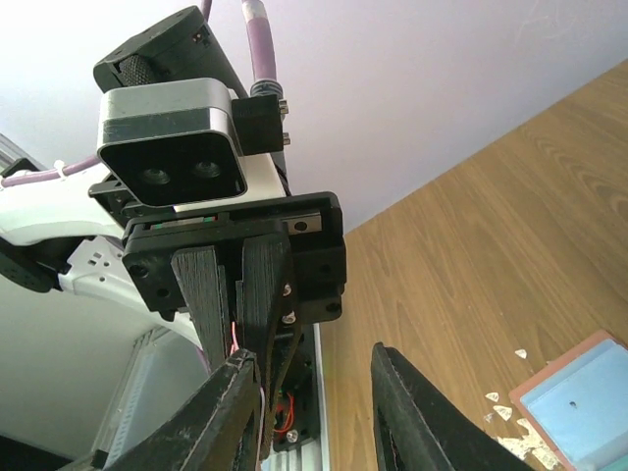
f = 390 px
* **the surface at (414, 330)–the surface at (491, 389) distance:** 0.120 metres.
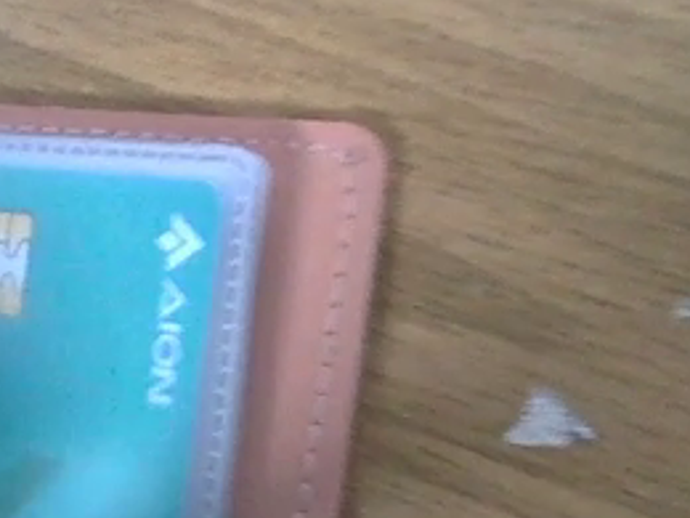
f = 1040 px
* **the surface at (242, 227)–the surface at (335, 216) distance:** 0.010 metres.
